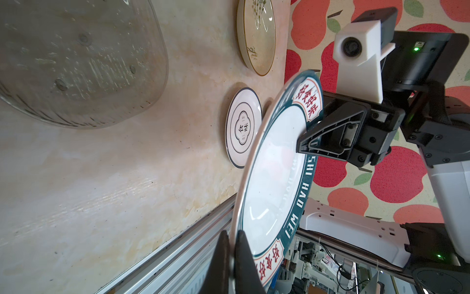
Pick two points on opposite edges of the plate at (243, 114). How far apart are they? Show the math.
Real span ≈ 17.3 cm
Edges: (228, 157), (254, 92)
Span in pixels = sqrt((254 - 228)^2 + (157 - 92)^2) = 70 px
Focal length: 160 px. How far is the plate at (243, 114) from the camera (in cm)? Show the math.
Distance = focal length * real span / span in pixels = 160 * 17.3 / 70 = 39.5 cm
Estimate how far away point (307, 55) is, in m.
0.654
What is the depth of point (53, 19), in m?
0.135
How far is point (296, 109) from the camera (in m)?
0.148
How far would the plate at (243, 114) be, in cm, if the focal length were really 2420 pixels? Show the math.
Distance = focal length * real span / span in pixels = 2420 * 17.3 / 70 = 598.1 cm
